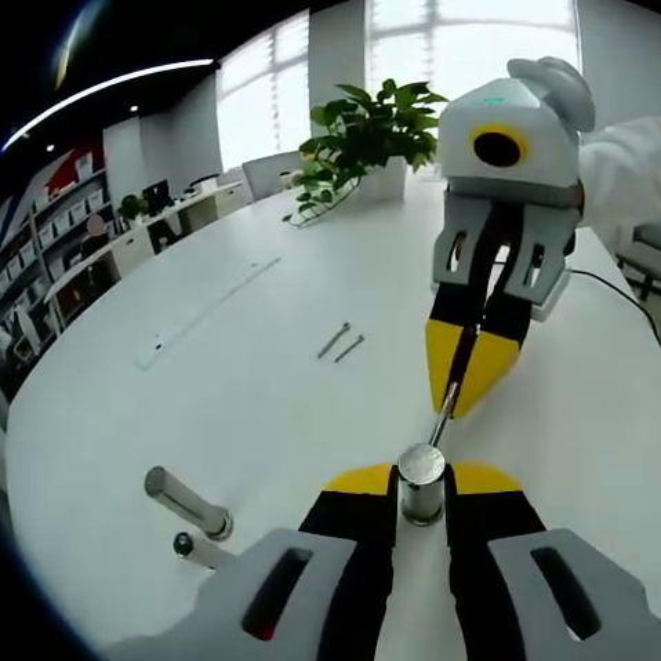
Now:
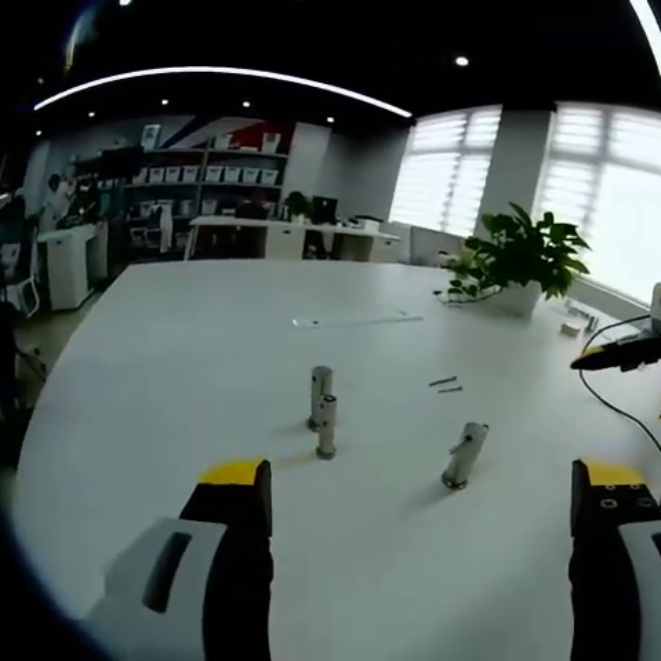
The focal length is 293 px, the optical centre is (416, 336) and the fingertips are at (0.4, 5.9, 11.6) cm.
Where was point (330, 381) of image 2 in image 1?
[173, 484]
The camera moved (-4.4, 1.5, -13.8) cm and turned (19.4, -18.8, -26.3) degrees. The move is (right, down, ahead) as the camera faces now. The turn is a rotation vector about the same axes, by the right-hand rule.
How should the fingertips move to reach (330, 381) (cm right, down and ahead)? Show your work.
Same point in image 1: (173, 484)
Lens distortion: too large to triangulate
Depth by eye ~ 25.5 cm
Right of the camera ~ -7.8 cm
Down from the camera ~ 4.0 cm
Offset = (right, down, depth) - fingertips = (-7.8, 4.0, 25.5) - (0.4, 5.9, 11.6) = (-8.2, -1.9, 13.9) cm
Would the fingertips close on that exact spot? no
